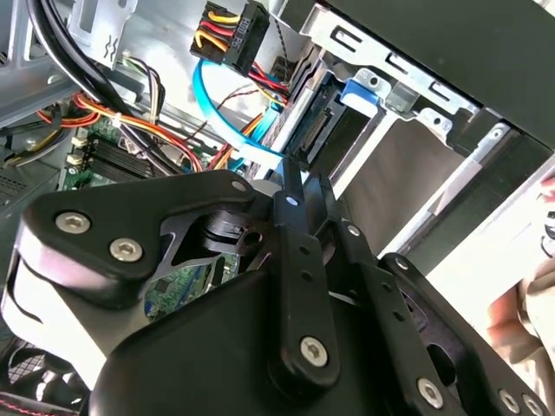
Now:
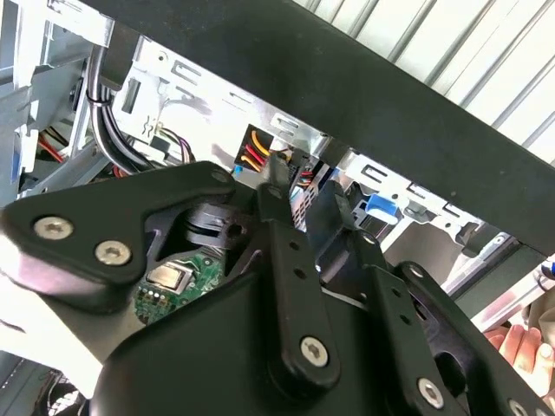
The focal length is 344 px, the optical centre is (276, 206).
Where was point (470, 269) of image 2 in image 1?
[463, 175]
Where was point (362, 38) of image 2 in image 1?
out of view
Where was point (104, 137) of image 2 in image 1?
[45, 28]
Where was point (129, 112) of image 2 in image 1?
[89, 30]
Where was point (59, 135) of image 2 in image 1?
hidden
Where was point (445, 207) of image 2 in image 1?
[432, 87]
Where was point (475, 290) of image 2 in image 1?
[469, 201]
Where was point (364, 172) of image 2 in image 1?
[334, 36]
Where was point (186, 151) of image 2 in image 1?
[155, 82]
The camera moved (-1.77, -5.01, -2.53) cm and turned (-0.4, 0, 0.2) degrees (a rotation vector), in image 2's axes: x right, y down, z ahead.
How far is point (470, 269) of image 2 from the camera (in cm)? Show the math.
Match in image 1: (463, 175)
Lens distortion: small
With the camera's turn undone = (463, 175) rotated by (0.4, 0, -0.2) degrees = (463, 172)
Disparity in y = 172 - 269 = -97 px
Pixels from centre = 172 - 206 = -34 px
Depth = (focal length × move down - pixels from centre × move ahead) / disparity = (344 × (-5.01) - (-34) × (-2.53)) / (-97) = (-1723.44 - 86.02) / (-97) = -1809.46 / (-97) = 18.7 cm
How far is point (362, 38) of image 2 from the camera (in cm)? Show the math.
Match in image 1: out of view, so can't triangulate
Depth by eye ≈ 28.0 cm
